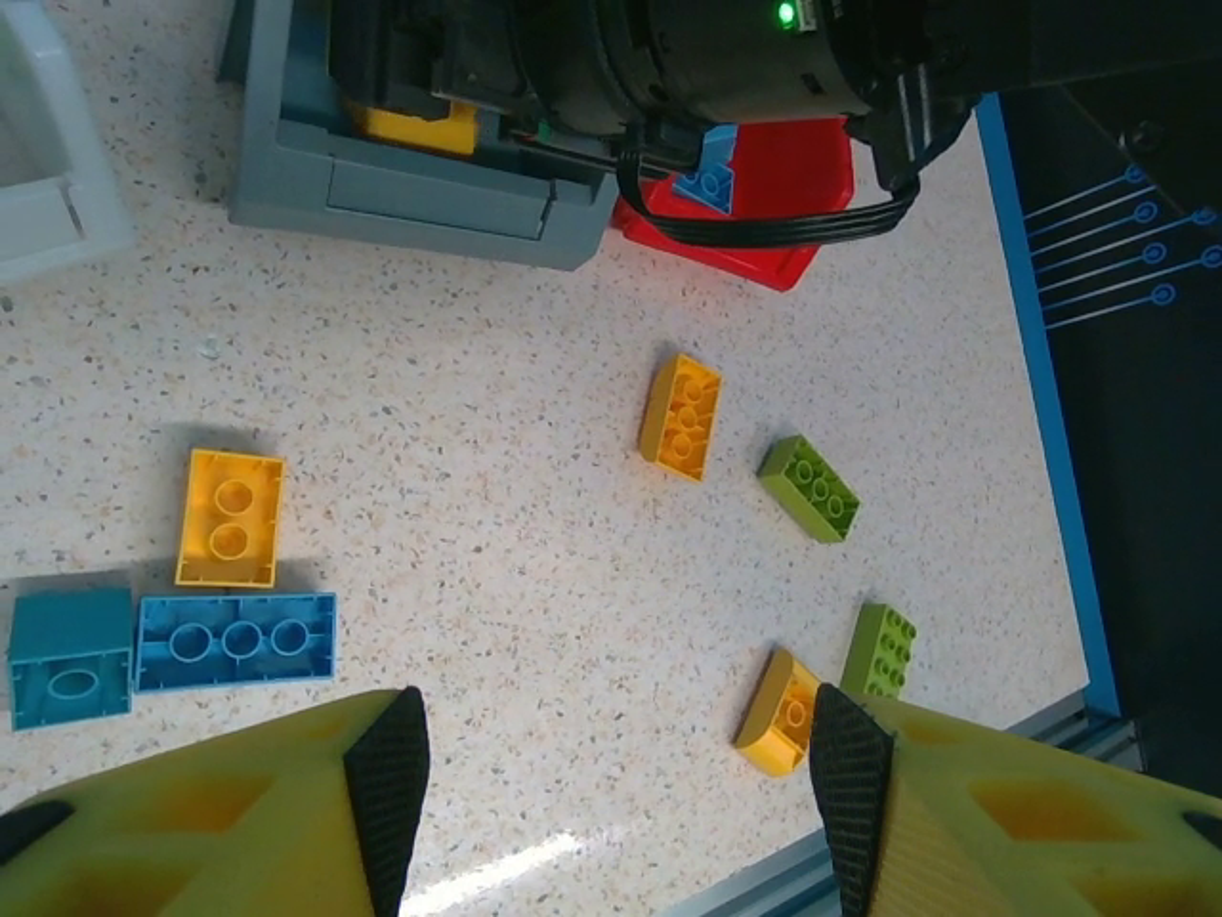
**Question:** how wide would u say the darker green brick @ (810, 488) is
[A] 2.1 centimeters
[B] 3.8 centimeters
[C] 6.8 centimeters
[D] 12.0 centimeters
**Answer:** B

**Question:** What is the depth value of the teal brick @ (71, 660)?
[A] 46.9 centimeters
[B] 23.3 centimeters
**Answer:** B

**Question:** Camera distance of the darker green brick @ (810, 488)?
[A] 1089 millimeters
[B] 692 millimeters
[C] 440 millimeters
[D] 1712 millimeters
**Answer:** C

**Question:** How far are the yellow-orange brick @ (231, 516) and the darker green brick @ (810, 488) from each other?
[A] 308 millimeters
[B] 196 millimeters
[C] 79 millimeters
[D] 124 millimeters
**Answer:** A

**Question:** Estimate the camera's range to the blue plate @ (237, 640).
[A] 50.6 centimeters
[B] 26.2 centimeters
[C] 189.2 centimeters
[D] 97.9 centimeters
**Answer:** B

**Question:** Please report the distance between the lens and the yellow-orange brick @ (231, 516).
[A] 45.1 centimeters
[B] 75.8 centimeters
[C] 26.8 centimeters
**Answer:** C

